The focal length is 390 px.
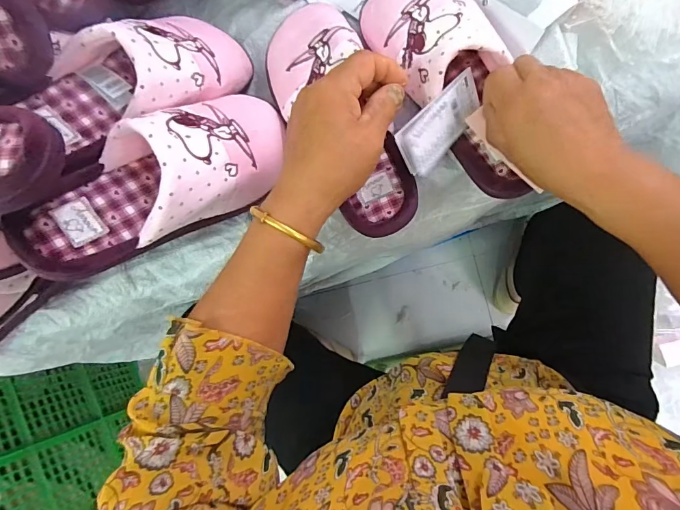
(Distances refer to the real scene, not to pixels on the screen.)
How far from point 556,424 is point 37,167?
0.37 m

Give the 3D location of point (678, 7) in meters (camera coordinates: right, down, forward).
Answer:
(0.302, -0.221, 0.323)

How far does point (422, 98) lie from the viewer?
1.126ft

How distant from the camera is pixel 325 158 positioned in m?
0.28

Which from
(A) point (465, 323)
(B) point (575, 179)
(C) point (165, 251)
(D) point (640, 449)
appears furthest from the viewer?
(A) point (465, 323)

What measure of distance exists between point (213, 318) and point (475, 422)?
196 mm

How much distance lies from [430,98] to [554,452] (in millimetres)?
281

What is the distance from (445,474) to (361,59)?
0.28 metres

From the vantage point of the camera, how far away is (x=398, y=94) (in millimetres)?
309

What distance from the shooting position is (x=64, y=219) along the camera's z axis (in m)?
0.33

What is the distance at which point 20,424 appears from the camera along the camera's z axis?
70.5 cm

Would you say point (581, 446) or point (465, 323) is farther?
point (465, 323)

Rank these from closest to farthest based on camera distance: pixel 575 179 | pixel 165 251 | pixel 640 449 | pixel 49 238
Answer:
pixel 640 449 < pixel 575 179 < pixel 49 238 < pixel 165 251

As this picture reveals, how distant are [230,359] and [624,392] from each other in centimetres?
45.6

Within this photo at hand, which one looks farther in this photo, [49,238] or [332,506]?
[49,238]

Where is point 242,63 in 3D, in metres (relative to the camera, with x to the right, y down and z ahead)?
(-0.098, -0.198, 0.417)

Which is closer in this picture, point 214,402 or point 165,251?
point 214,402

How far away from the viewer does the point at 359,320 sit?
90.8 centimetres

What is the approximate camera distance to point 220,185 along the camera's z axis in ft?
1.14

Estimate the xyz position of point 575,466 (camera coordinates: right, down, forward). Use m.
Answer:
(0.133, 0.119, 0.210)

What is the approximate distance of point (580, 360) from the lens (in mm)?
466

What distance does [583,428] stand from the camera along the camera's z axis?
231 mm

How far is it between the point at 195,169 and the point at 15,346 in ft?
1.05
